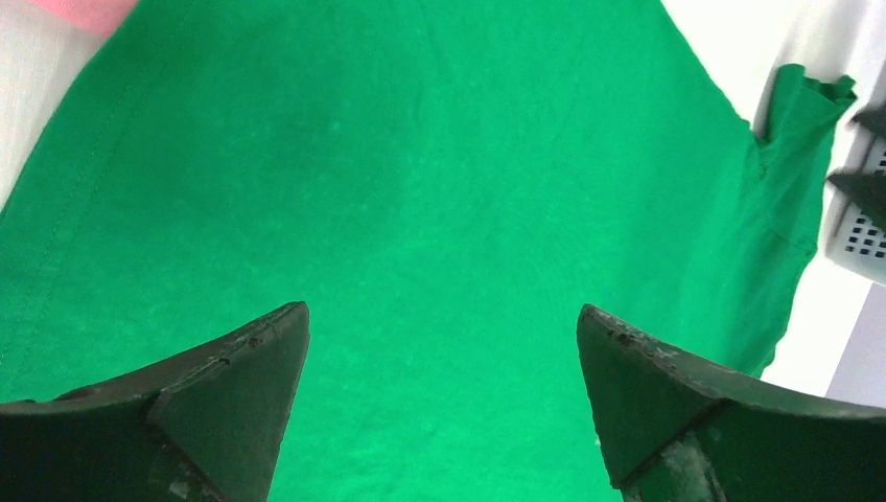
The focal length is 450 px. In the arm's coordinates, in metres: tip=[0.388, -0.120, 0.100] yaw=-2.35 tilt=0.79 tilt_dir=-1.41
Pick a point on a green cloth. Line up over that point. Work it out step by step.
Green cloth: pixel (450, 167)
Going straight down, the gripper lands at: (350, 253)
Offset right in the picture ≈ 0.056 m
Offset up in the picture ≈ 0.040 m
Picture right, in the arm's axes = (cos(yaw), sin(yaw)) = (cos(-2.35), sin(-2.35)) = (-0.703, -0.711)
Picture up, in the arm's axes = (-sin(yaw), cos(yaw)) = (0.711, -0.703)
Move = offset right × picture right + offset up × picture up = 0.056 × (-0.703, -0.711) + 0.040 × (0.711, -0.703) = (-0.011, -0.068) m
Target = tip + move = (0.388, -0.120) + (-0.011, -0.068) = (0.377, -0.188) m
Length of the move = √((-0.011)² + (-0.068)²) = 0.069 m
Lined up before moving (within 0.02 m)? 0.069 ≥ 0.02, so no
